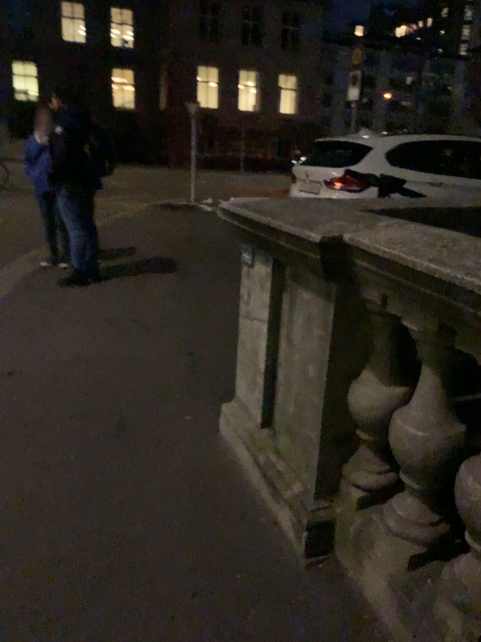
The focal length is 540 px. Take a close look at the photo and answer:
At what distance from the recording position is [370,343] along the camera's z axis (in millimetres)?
1588

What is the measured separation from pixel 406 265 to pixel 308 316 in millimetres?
507

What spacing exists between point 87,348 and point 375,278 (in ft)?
7.86

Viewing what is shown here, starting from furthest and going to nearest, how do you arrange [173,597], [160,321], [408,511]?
[160,321] > [173,597] > [408,511]

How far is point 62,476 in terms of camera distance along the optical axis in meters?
2.09

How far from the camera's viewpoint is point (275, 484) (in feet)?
6.20

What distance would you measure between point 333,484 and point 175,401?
1.20m

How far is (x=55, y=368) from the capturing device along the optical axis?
3.05 meters

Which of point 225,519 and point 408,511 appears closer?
point 408,511

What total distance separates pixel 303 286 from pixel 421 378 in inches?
17.6

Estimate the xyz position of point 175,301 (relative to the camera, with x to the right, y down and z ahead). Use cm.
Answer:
(-53, -11, 441)

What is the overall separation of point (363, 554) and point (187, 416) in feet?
3.94

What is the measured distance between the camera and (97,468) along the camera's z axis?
7.05ft

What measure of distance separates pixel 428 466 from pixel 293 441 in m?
0.55

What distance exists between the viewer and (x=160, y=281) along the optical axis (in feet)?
16.3

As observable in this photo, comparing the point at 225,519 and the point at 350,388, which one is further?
the point at 225,519

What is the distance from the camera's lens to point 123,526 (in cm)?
184

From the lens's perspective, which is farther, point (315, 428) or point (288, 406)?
point (288, 406)

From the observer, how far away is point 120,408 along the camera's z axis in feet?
8.59

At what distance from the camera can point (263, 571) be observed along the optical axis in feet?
5.52

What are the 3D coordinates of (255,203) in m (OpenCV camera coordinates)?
(0.05, -0.38, 1.82)

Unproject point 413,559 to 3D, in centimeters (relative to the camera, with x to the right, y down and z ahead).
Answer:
(47, 66, 146)

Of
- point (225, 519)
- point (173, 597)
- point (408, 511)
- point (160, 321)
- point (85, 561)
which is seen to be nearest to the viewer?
point (408, 511)
